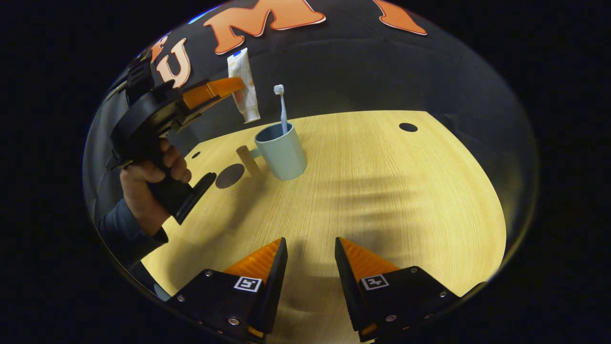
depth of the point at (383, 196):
22.5 cm
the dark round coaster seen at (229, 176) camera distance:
38.1 cm
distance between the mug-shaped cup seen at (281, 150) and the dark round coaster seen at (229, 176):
20.0 cm
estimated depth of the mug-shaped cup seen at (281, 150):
26.0 cm
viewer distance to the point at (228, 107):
49.8 cm
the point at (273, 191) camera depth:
30.0 cm
